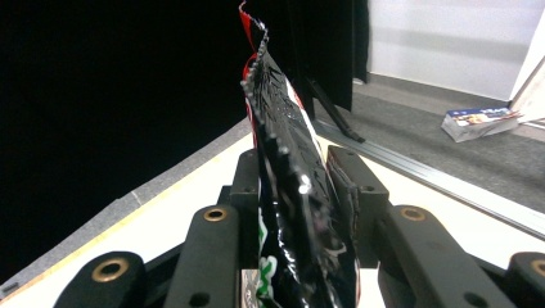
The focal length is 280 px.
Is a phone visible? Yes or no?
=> no
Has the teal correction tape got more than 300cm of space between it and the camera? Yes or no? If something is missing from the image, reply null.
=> null
At which pixel can you see a small printed box, and how far away, in centimeters? If something is missing from the image, reply null.
=> (480, 122), 123cm
